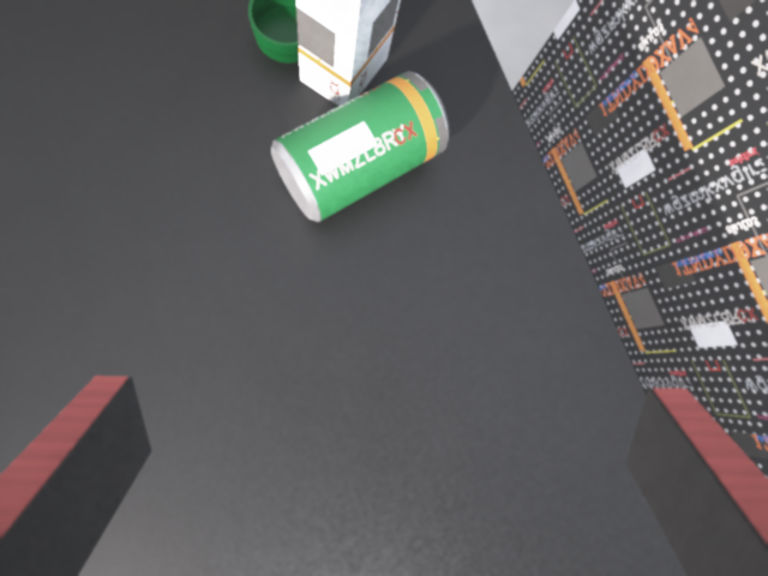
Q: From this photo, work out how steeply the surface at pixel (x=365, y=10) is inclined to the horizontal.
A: about 90°
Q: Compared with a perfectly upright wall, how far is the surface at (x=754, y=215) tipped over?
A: about 0°
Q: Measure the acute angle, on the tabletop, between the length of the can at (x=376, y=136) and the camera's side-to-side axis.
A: about 33°
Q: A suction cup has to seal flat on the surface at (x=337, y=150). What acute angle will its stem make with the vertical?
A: about 10°
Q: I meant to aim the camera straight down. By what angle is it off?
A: about 12°
